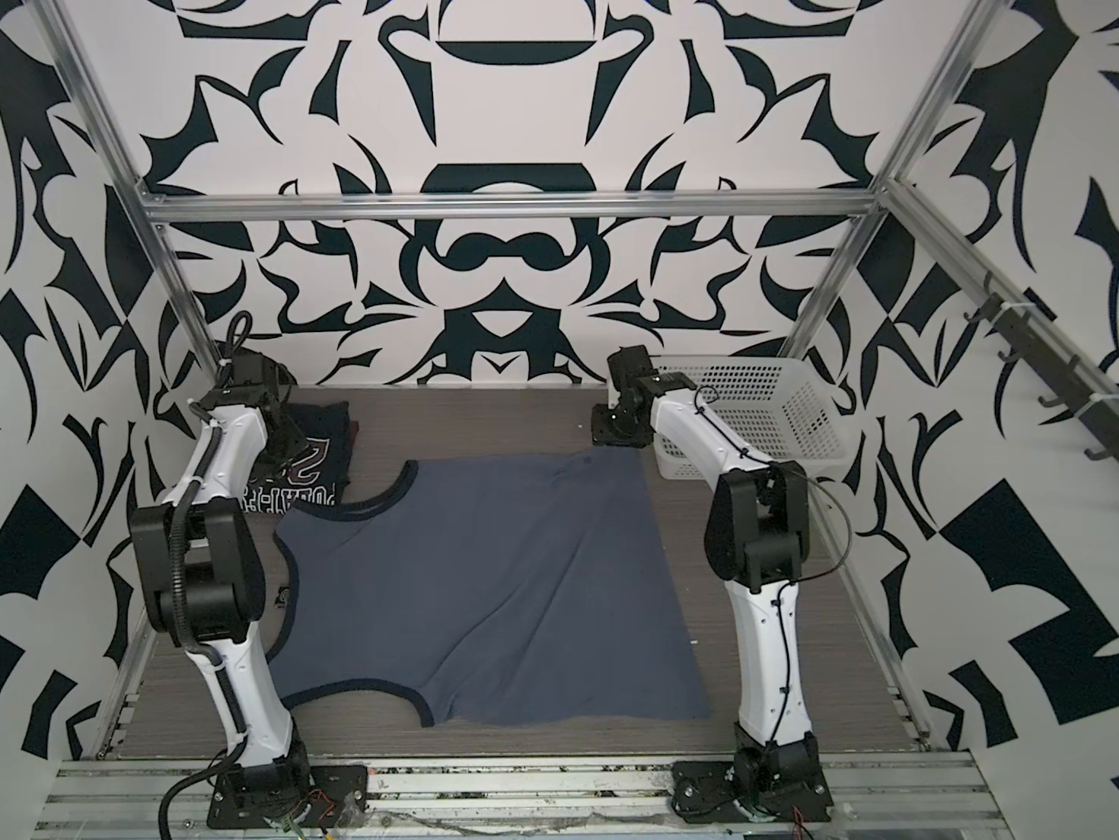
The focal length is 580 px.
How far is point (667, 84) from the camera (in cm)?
83.0
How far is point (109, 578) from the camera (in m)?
0.899
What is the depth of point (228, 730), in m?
0.609
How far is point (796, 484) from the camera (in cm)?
61.7
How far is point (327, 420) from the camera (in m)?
1.122
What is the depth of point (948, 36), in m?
0.790
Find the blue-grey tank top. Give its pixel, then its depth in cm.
(553, 589), 92.9 cm
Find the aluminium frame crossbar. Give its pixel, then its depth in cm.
(416, 205), 97.3 cm
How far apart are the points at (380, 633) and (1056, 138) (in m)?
1.075
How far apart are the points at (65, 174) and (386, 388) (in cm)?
64.3
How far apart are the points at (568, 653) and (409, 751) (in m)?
0.267
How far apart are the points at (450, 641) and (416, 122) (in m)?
0.782
